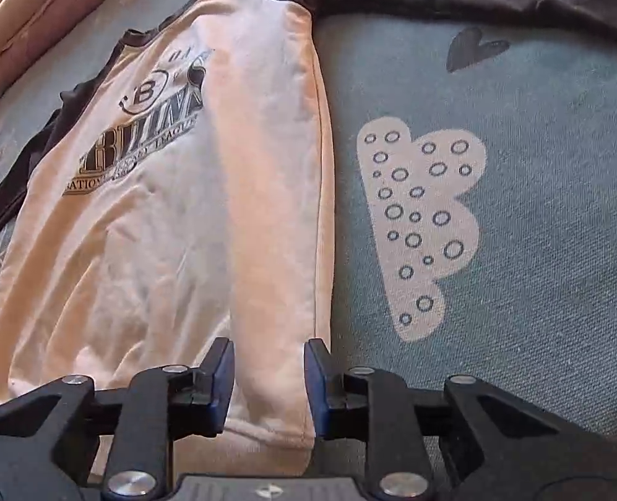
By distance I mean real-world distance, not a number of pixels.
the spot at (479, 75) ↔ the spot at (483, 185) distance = 7.8 cm
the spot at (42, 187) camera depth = 50.1 cm
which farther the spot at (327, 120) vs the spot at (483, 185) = The spot at (327, 120)
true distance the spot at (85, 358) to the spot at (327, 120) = 23.8 cm
